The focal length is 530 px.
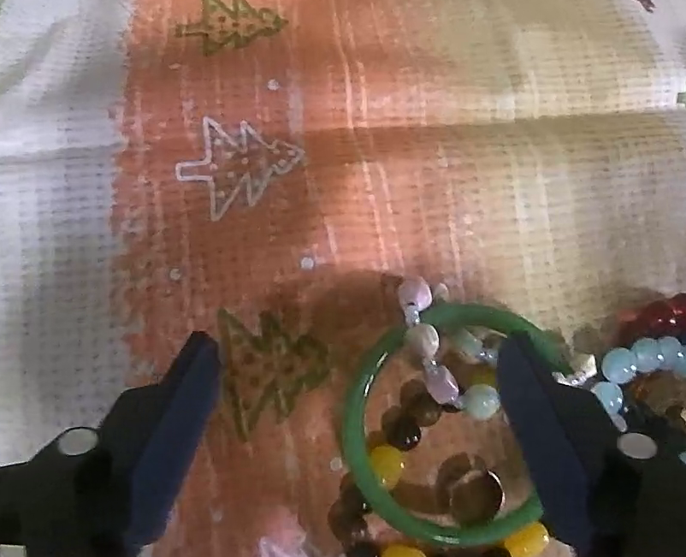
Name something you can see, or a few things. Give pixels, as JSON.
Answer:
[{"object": "green jade bangle", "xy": [380, 391]}, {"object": "pale pearl strand", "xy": [426, 340]}, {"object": "light blue bead bracelet", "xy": [632, 361]}]

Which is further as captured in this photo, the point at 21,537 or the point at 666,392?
the point at 666,392

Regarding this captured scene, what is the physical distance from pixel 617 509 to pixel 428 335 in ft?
0.264

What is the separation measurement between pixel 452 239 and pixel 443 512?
3.41 inches

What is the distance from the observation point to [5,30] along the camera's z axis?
6.59 inches

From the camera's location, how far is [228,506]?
0.140 meters

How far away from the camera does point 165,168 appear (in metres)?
0.162

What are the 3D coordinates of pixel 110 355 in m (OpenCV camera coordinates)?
(-0.069, 0.025, 0.146)

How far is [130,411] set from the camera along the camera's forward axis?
8.6cm

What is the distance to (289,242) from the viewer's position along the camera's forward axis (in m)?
0.161

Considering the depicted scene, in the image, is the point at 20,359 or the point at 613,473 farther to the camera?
the point at 20,359

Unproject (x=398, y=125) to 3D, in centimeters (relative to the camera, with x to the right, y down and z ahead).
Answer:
(1.9, -5.2, 17.3)

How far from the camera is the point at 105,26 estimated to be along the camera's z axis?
0.172 metres

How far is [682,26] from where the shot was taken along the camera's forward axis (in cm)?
19.6

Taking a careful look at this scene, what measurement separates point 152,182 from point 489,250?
11.2 cm

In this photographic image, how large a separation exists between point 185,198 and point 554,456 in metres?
0.129

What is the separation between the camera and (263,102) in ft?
0.560
